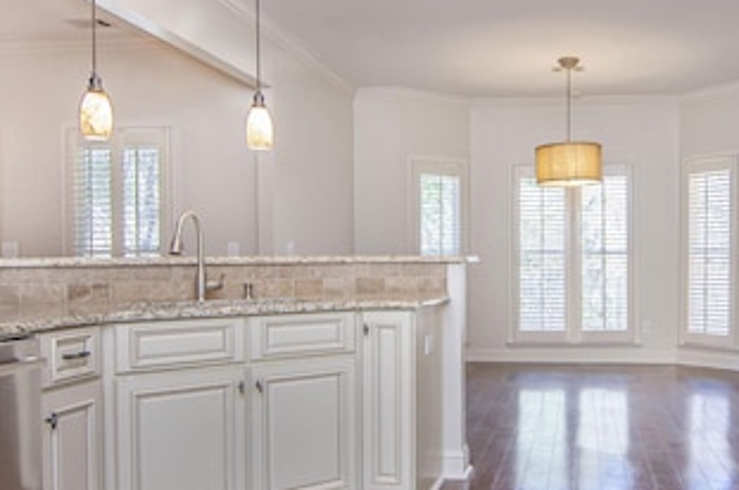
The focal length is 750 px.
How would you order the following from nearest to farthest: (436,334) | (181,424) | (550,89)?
(181,424) < (436,334) < (550,89)

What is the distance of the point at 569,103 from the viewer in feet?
24.0

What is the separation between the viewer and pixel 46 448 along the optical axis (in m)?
2.41

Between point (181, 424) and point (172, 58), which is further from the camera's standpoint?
point (172, 58)

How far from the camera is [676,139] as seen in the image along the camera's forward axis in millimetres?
7235

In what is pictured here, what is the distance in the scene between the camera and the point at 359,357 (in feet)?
10.5

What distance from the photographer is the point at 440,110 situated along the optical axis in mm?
7426

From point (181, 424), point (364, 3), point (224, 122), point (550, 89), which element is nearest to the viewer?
point (181, 424)

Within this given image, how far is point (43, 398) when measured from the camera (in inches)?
94.5

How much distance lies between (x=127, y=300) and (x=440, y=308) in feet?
4.71

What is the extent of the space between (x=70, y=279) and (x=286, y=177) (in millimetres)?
2609

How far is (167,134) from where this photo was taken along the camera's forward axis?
19.7ft

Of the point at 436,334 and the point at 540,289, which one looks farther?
the point at 540,289

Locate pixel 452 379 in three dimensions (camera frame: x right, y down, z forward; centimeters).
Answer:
(42, 67, 376)

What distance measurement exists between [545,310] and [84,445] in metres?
5.60

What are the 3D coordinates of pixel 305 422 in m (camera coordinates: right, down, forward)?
(-0.25, 0.72, 3.09)

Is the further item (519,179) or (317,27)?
(519,179)

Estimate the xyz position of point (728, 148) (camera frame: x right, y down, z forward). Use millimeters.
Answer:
(3309, -887, 6734)

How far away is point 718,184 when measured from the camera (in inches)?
268

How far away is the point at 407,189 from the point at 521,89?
4.69 ft

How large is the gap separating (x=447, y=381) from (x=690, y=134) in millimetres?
4653

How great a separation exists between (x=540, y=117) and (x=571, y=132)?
0.34 m

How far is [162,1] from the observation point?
151 inches
